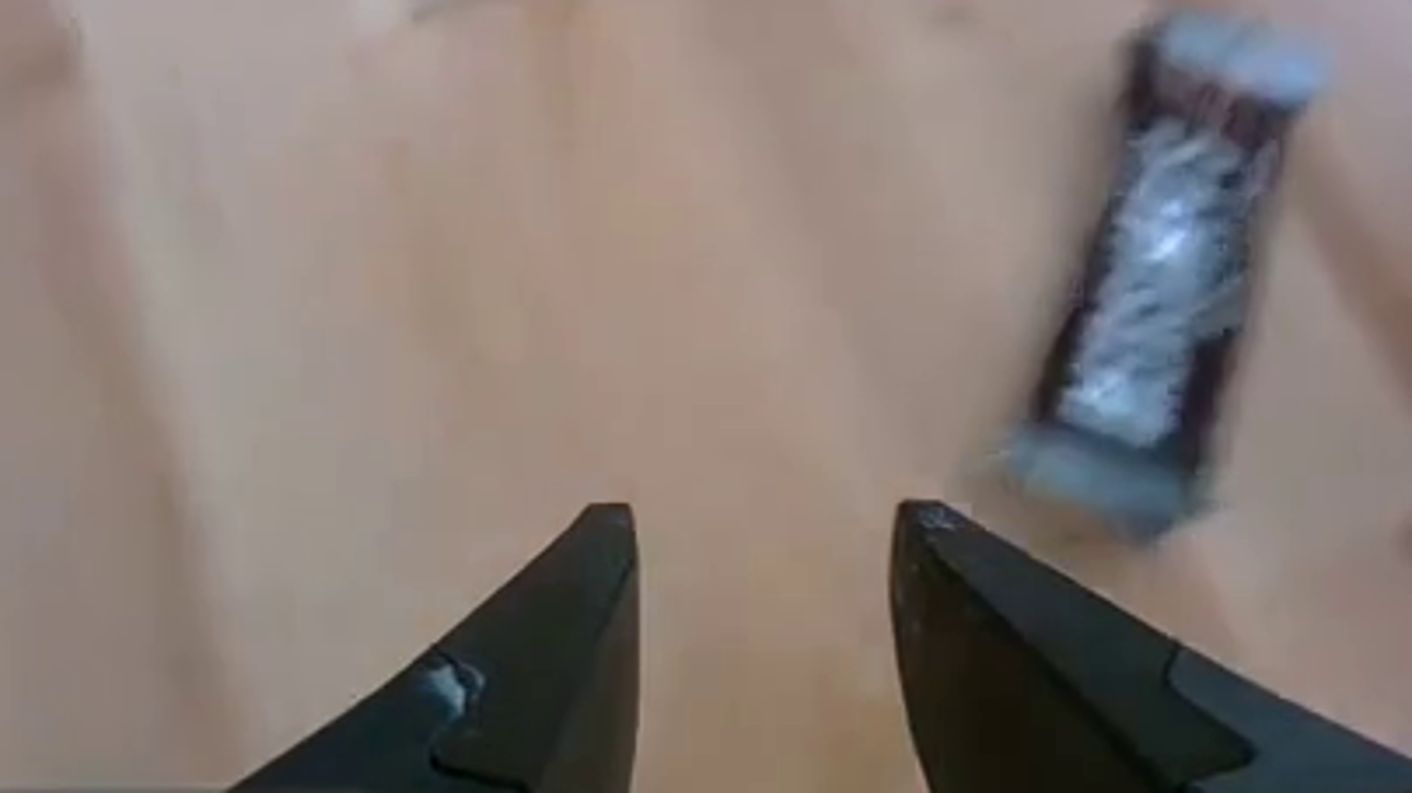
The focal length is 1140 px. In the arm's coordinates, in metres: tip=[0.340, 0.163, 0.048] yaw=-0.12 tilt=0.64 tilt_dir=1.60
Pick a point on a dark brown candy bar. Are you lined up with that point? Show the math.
Dark brown candy bar: at (1116, 434)
Spot straight below the gripper: (799, 602)
Gap right in the picture ≈ 0.045 m
Gap up in the picture ≈ 0.022 m
Picture right, in the arm's axes = (cos(yaw), sin(yaw)) = (cos(-0.12), sin(-0.12)) = (0.993, -0.120)
Picture up, in the arm's axes = (-sin(yaw), cos(yaw)) = (0.120, 0.993)
Move = gap right × picture right + gap up × picture up = 0.045 × (0.993, -0.120) + 0.022 × (0.120, 0.993) = (0.047, 0.016) m
Target = tip + move = (0.340, 0.163) + (0.047, 0.016) = (0.387, 0.179) m
Distance to move = √(0.047² + 0.016²) = 0.050 m
Lined up (within 0.02 m)? 0.050 ≥ 0.02, so no
